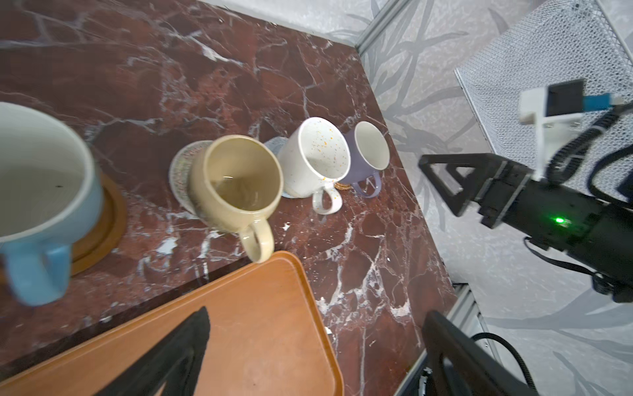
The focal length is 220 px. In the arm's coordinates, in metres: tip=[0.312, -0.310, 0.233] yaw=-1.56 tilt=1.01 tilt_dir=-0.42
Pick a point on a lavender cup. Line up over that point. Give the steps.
Lavender cup: at (366, 139)
Where the gripper would land: (209, 312)
Offset right in the image ≈ 0.221 m
Offset up in the image ≈ 0.278 m
Image right, in the arm's axes = (cos(yaw), sin(yaw)) = (cos(-1.56), sin(-1.56)) = (0.011, -1.000)
Image up, in the arm's axes = (-sin(yaw), cos(yaw)) = (1.000, 0.011)
Move = offset right × image right + offset up × image up = 0.221 × (0.011, -1.000) + 0.278 × (1.000, 0.011) = (0.280, -0.218) m
Goal = tip + move = (0.312, -0.310) + (0.280, -0.218) = (0.592, -0.528) m
Length of the move = √(0.280² + (-0.218)²) = 0.355 m
Lined up already (within 0.02 m)? 0.355 ≥ 0.02, so no
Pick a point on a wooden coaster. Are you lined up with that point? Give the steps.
Wooden coaster: at (100, 241)
Where the gripper would land: (209, 312)
Offset right in the image ≈ -0.113 m
Offset up in the image ≈ 0.061 m
Image right, in the arm's axes = (cos(yaw), sin(yaw)) = (cos(-1.56), sin(-1.56)) = (0.011, -1.000)
Image up, in the arm's axes = (-sin(yaw), cos(yaw)) = (1.000, 0.011)
Move = offset right × image right + offset up × image up = -0.113 × (0.011, -1.000) + 0.061 × (1.000, 0.011) = (0.060, 0.114) m
Goal = tip + move = (0.312, -0.310) + (0.060, 0.114) = (0.372, -0.196) m
Length of the move = √(0.060² + 0.114²) = 0.129 m
Lined up (within 0.02 m)? 0.129 ≥ 0.02, so no
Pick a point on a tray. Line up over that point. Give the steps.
Tray: at (269, 353)
Where the gripper would land: (209, 312)
Offset right in the image ≈ 0.078 m
Offset up in the image ≈ -0.047 m
Image right, in the arm's axes = (cos(yaw), sin(yaw)) = (cos(-1.56), sin(-1.56)) = (0.011, -1.000)
Image up, in the arm's axes = (-sin(yaw), cos(yaw)) = (1.000, 0.011)
Move = offset right × image right + offset up × image up = 0.078 × (0.011, -1.000) + (-0.047) × (1.000, 0.011) = (-0.046, -0.079) m
Goal = tip + move = (0.312, -0.310) + (-0.046, -0.079) = (0.266, -0.389) m
Length of the move = √((-0.046)² + (-0.079)²) = 0.091 m
Lined up already (within 0.02 m)? 0.091 ≥ 0.02, so no
